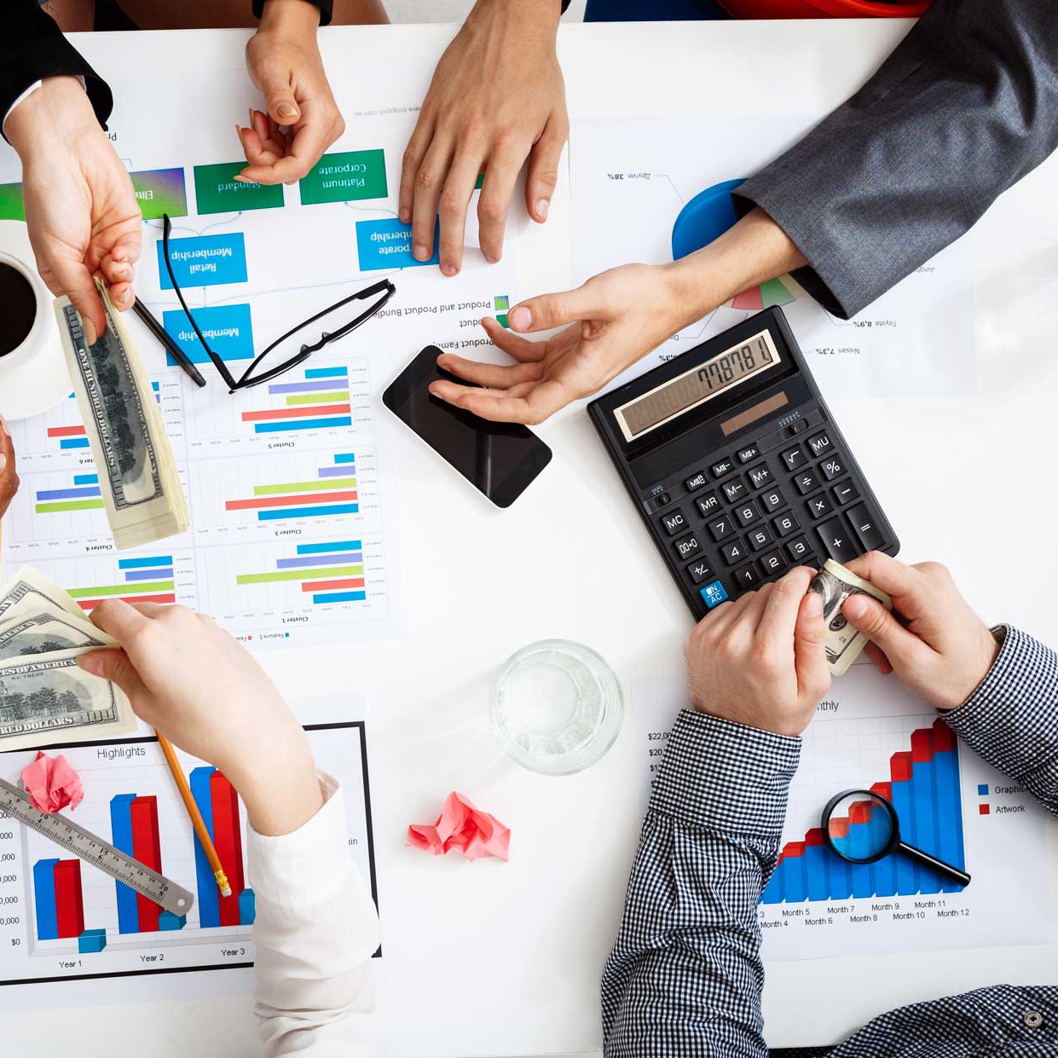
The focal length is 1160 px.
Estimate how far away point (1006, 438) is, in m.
0.851
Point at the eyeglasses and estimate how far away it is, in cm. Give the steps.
Position in the image: (296, 336)
Edges: (194, 331), (385, 304)
Size in the image = sqrt((385 - 194)^2 + (331 - 304)^2) = 193 px
Real size: about 13.9 cm
Distance = focal length * real size / size in the image = 1160 * 13.9 / 193 = 83.5 cm
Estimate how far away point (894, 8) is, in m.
0.865
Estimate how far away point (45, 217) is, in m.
0.771
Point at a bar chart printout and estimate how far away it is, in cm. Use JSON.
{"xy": [158, 836], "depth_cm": 83.5}
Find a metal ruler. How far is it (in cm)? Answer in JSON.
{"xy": [78, 841], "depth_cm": 82.8}
